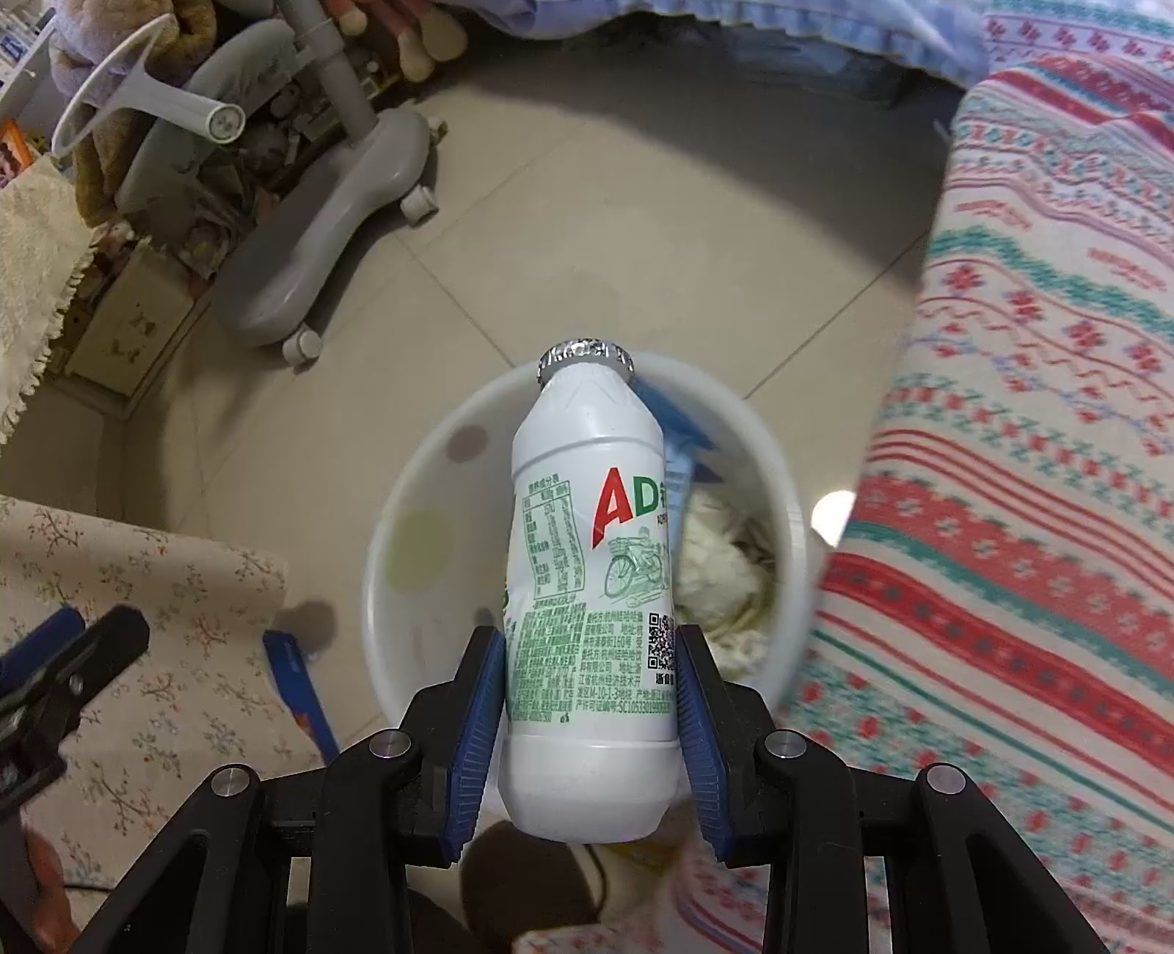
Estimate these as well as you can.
For the bottle to end up at the patterned cloth at [992, 630], does it shift right or left? -> right
width of the bottle less than 5 cm? Write 1 for yes and 0 for no. -> 1
